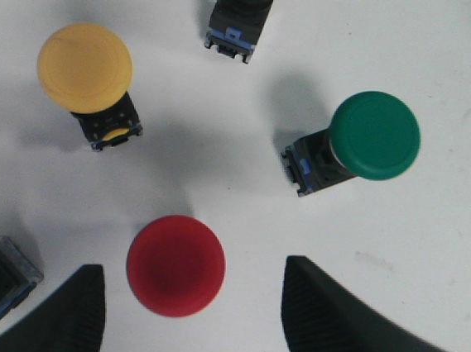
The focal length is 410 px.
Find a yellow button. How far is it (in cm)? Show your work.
Pixel: (84, 64)
Endpoints: (52, 35), (117, 100)
Size in the image = √((117 − 52)² + (100 − 35)²) = 92 px
True size ≈ 3.9 cm
Depth = focal length × true size ÷ size in the image = 410 × 3.9 ÷ 92 = 17.4 cm
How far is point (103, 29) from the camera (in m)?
0.177
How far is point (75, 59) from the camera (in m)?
0.173
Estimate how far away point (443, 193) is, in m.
0.253
